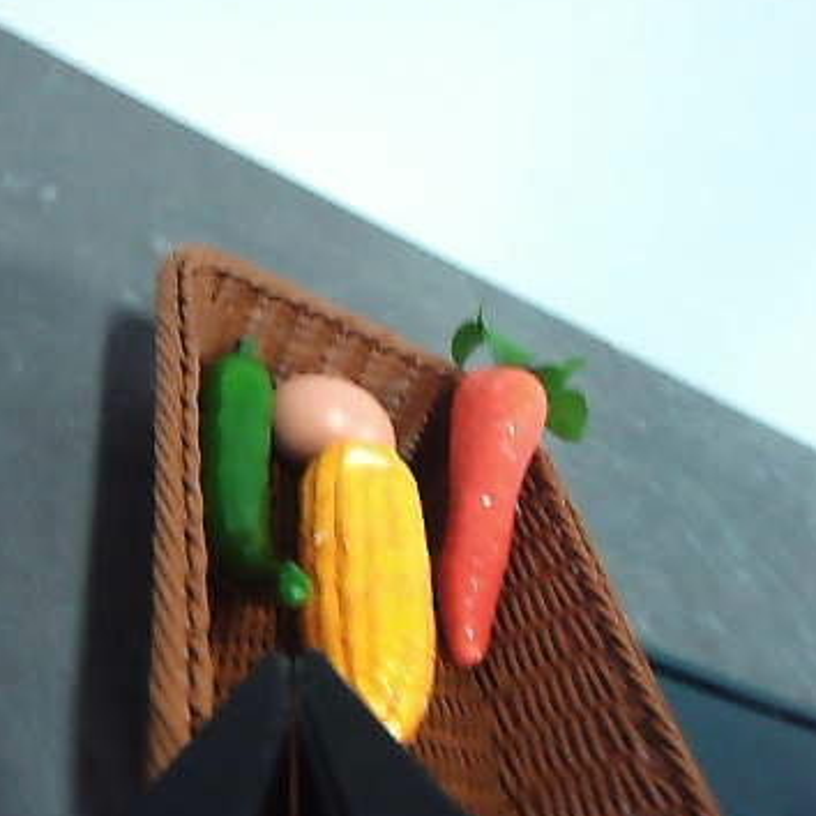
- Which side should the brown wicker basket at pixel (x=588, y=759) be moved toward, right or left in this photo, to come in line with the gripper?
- left
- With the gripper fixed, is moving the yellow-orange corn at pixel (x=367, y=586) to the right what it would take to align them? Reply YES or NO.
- NO
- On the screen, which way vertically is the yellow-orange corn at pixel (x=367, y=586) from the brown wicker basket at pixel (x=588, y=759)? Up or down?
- up
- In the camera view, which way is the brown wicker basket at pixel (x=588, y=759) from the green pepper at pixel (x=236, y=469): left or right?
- right
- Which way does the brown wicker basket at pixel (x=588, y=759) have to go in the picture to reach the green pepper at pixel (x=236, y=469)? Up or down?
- up
